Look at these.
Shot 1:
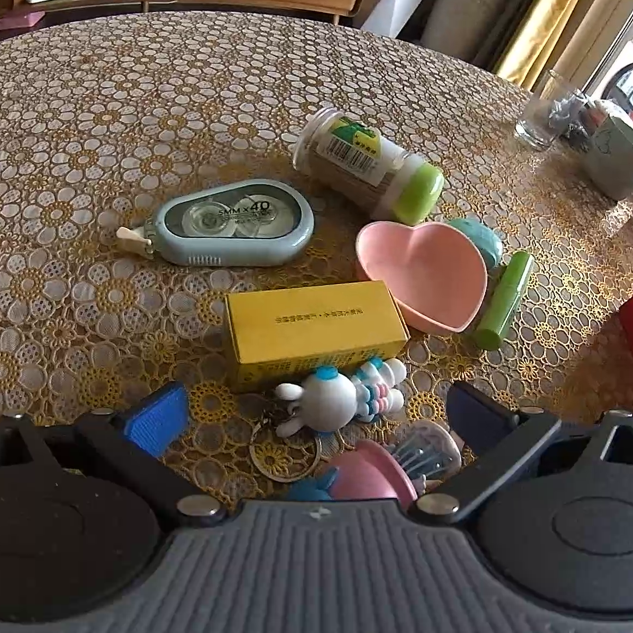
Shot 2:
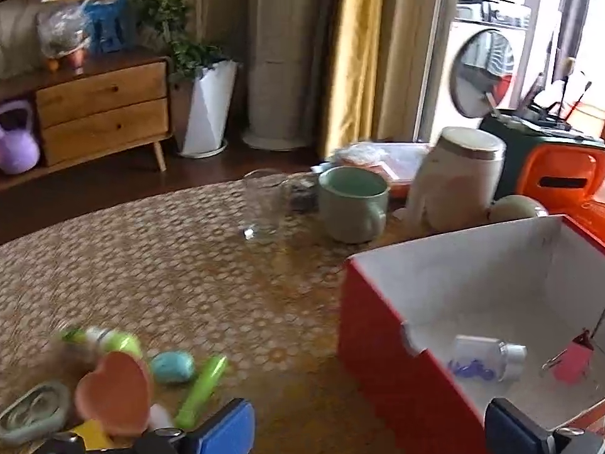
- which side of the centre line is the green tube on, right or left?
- left
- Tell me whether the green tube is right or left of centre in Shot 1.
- right
